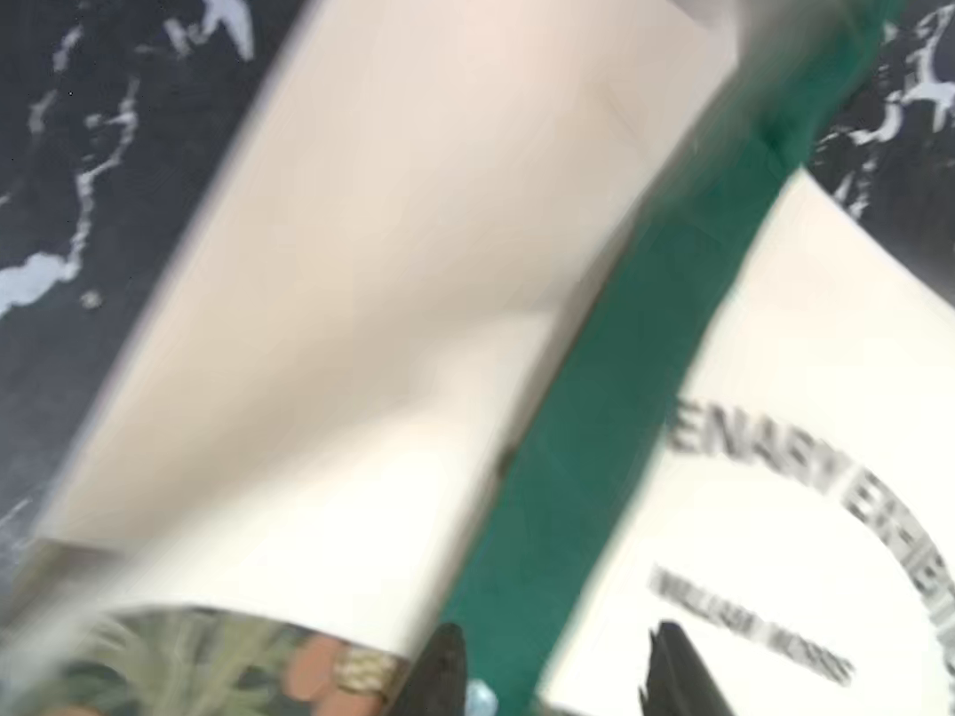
[request] Teleop check — nudging the hand 6 in forward, would it still be short of the bag at (928, 489)?
(A) No (B) Yes
[reply] A
[request] If I wanted my jaws lined up with the bag at (928, 489), how far would I slide sideways?
(A) left: 4.4 in (B) right: 4.4 in
[reply] B
